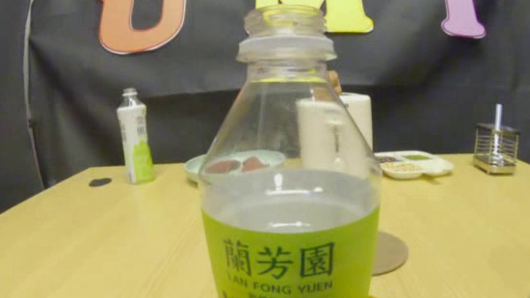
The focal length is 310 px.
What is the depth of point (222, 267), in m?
0.099
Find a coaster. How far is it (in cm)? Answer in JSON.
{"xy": [388, 249], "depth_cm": 30.3}
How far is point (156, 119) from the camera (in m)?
0.734
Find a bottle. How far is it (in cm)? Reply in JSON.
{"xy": [290, 175], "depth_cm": 9.0}
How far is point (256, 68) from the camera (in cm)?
9.9
